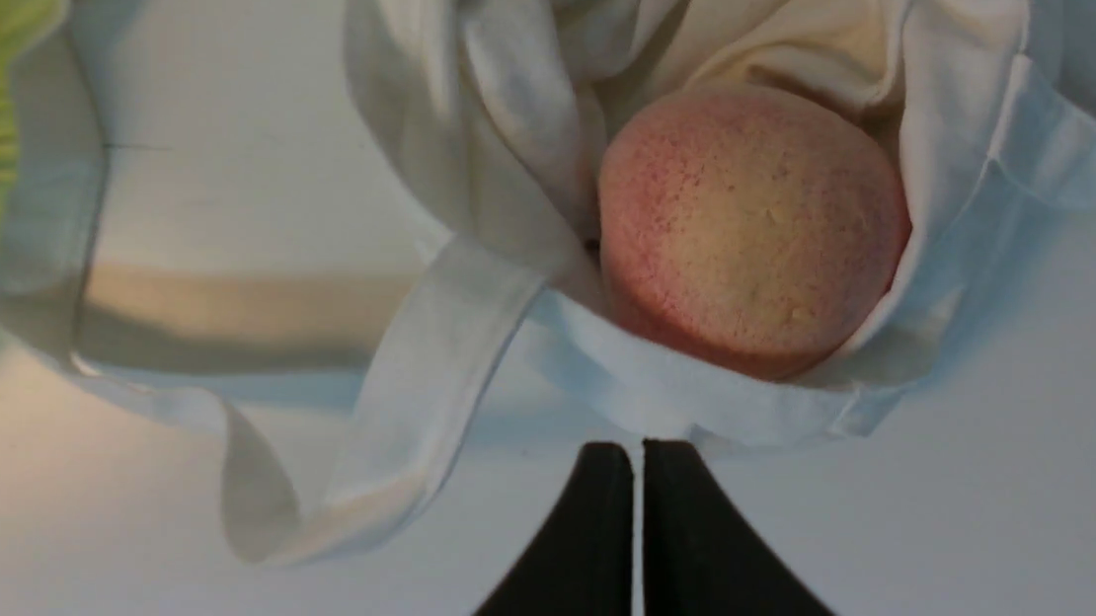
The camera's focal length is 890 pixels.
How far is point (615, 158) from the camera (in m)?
0.225
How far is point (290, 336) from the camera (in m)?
0.280
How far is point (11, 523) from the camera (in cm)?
30.7
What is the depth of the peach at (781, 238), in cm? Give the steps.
Real size ≈ 7.6 cm
Opposite edges: (601, 174), (893, 279)
Apparent size = sqrt((893 - 601)^2 + (279 - 174)^2) = 310 px
Depth = focal length * real size / apparent size = 890 * 7.6 / 310 = 21.8 cm
